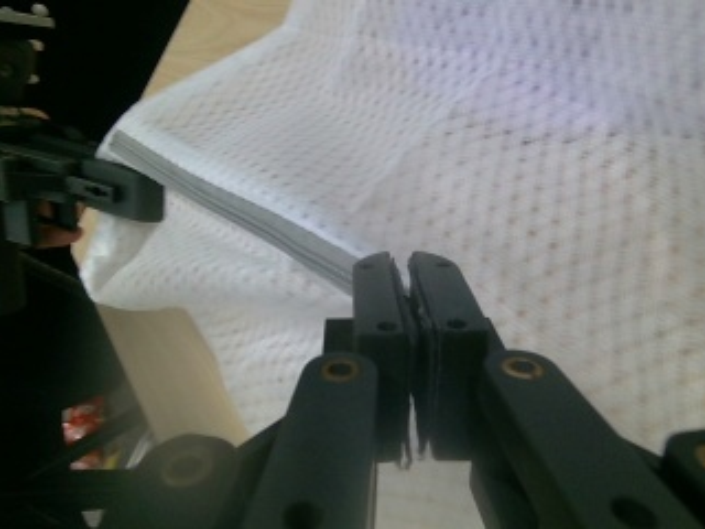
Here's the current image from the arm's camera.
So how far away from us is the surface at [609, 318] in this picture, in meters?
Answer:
I'd say 0.15 m.
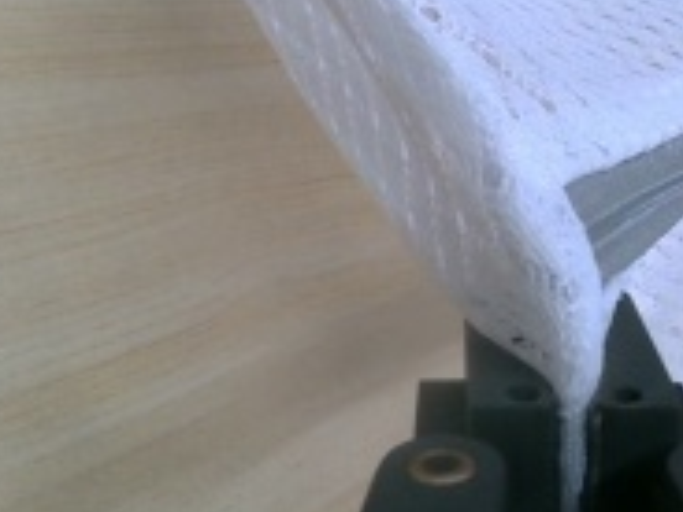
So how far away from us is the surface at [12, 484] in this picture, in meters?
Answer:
I'd say 0.13 m.
